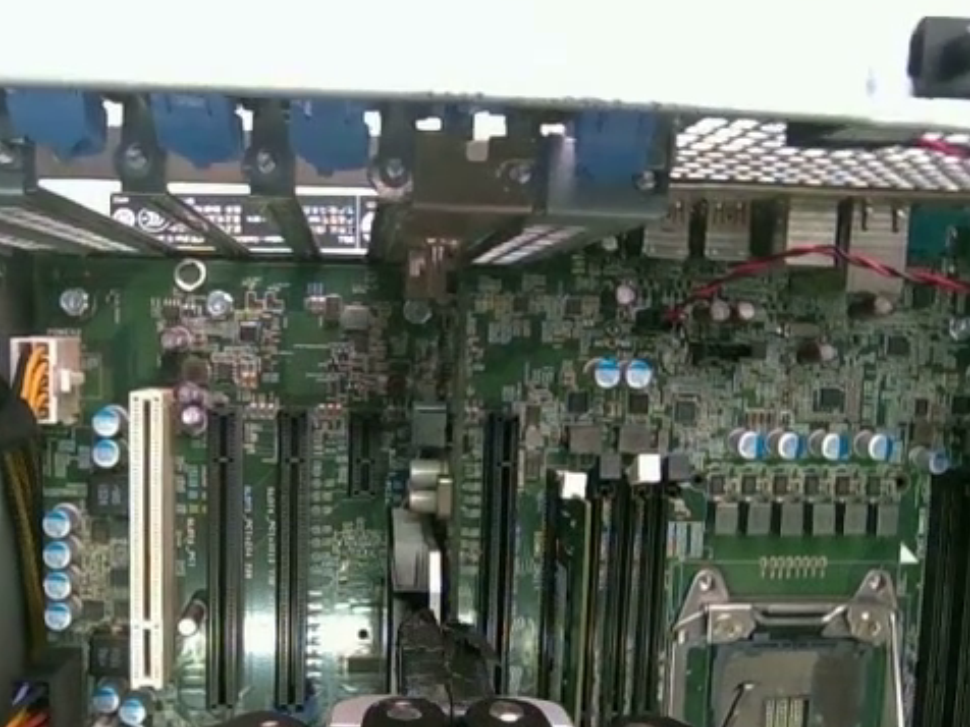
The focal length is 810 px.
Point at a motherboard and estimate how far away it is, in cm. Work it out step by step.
Position in the image: (669, 471)
Edges: (48, 537), (940, 504)
Apparent span = sqrt((940 - 48)^2 + (537 - 504)^2) = 893 px
Actual span: about 27.4 cm
Depth = focal length * actual span / apparent span = 810 * 27.4 / 893 = 24.9 cm
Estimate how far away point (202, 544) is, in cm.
24.0
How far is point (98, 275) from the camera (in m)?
0.232
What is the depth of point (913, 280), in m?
0.223
